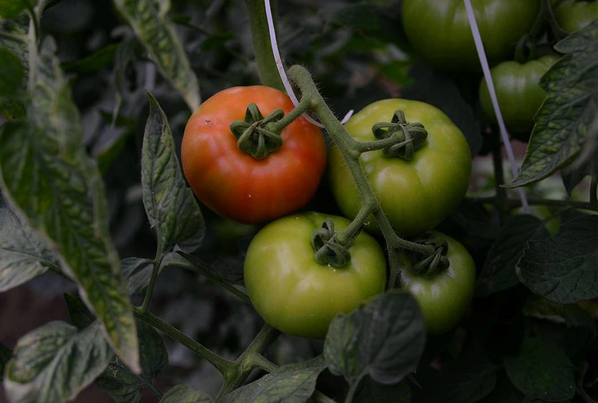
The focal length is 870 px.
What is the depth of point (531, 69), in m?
0.497
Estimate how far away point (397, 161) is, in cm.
43.8
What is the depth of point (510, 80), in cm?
50.3
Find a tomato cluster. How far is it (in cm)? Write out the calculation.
Pixel: (297, 184)
Endpoints: (182, 150), (471, 262)
Apparent size = sqrt((471 - 182)**2 + (262 - 150)**2) = 310 px
Actual size ~ 15.5 cm
Depth = focal length * actual size / apparent size = 870 * 15.5 / 310 = 43.5 cm
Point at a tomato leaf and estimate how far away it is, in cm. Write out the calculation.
Pixel: (167, 188)
Endpoints: (148, 92), (184, 250)
Apparent size = sqrt((184 - 148)**2 + (250 - 92)**2) = 162 px
Actual size ~ 7.7 cm
Depth = focal length * actual size / apparent size = 870 * 7.7 / 162 = 41.4 cm
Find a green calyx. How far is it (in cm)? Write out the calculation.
Pixel: (401, 136)
Endpoints: (373, 125), (422, 145)
Apparent size = sqrt((422 - 373)**2 + (145 - 125)**2) = 53 px
Actual size ~ 2.6 cm
Depth = focal length * actual size / apparent size = 870 * 2.6 / 53 = 42.7 cm
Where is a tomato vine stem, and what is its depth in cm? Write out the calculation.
Pixel: (356, 171)
Endpoints: (297, 65), (395, 280)
Apparent size = sqrt((395 - 297)**2 + (280 - 65)**2) = 236 px
Actual size ~ 11.4 cm
Depth = focal length * actual size / apparent size = 870 * 11.4 / 236 = 42.0 cm
